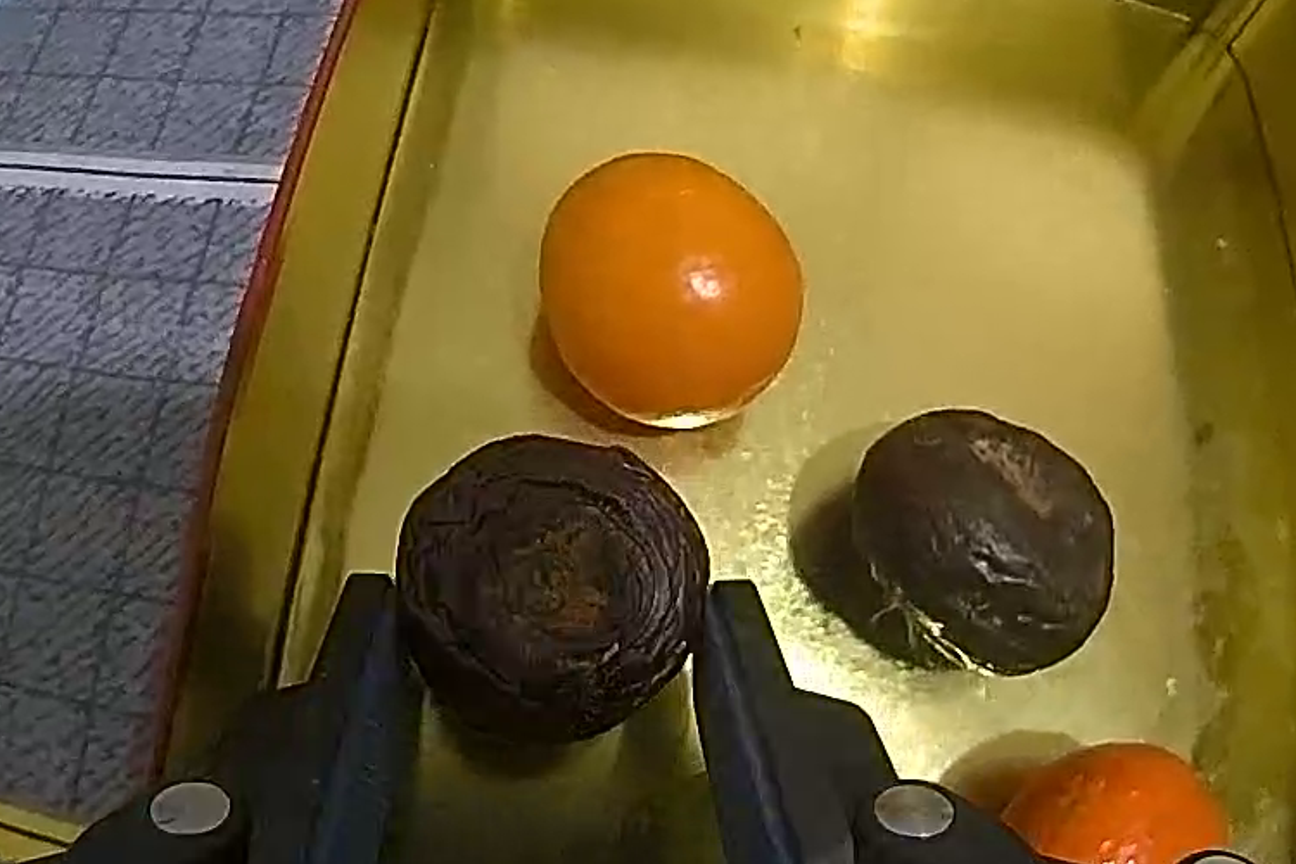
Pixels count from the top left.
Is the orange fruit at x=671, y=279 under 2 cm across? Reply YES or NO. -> NO
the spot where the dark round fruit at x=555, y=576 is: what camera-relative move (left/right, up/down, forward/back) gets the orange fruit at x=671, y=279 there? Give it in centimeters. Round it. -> left: 1, down: 3, back: 2
